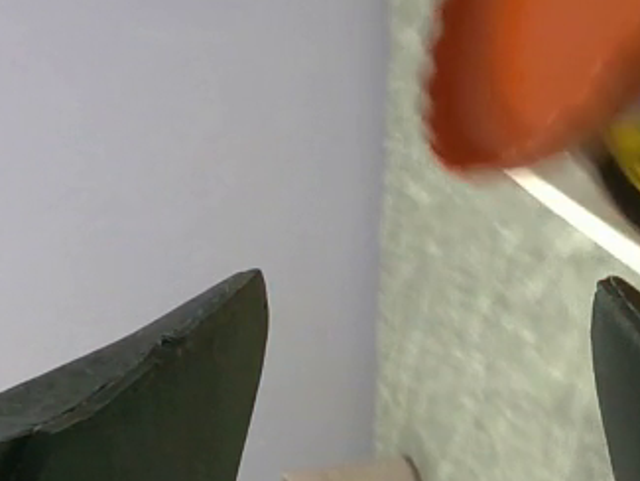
Checking point x=633, y=261 against point x=152, y=83, the farther from the camera turns out to be point x=152, y=83.
Comparing how far point x=637, y=194 and point x=266, y=440 are from the camera, the nearer is point x=637, y=194.
Of point x=514, y=349 and point x=373, y=359, the one farther from the camera is point x=373, y=359.
Point x=518, y=438 lies at roughly 53 centimetres from the camera.
Point x=514, y=349 and point x=633, y=261 are 28 centimetres apart.
